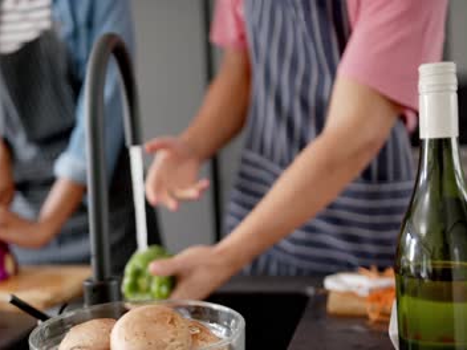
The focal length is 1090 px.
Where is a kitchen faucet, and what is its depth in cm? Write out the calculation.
Pixel: (97, 161)
Edges: (94, 304), (110, 33)
Apparent size = √((110 - 94)² + (304 - 33)²) = 271 px
Real size ≈ 30.3 cm
Distance = focal length · real size / apparent size = 1090 · 30.3 / 271 = 121.9 cm
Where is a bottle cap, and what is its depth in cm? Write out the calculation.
Pixel: (438, 101)
Edges: (437, 62), (439, 137)
Apparent size = √((439 - 437)² + (137 - 62)²) = 75 px
Real size ≈ 7.0 cm
Distance = focal length · real size / apparent size = 1090 · 7.0 / 75 = 101.7 cm
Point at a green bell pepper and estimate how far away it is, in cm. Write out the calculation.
Pixel: (145, 279)
Edges: (142, 300), (151, 245)
Apparent size = √((151 - 142)² + (300 - 245)²) = 56 px
Real size ≈ 7.4 cm
Distance = focal length · real size / apparent size = 1090 · 7.4 / 56 = 144.0 cm
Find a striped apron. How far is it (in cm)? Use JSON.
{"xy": [43, 142], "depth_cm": 214.1}
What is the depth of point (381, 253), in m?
1.763
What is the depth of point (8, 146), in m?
2.160
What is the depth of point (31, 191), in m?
2.179
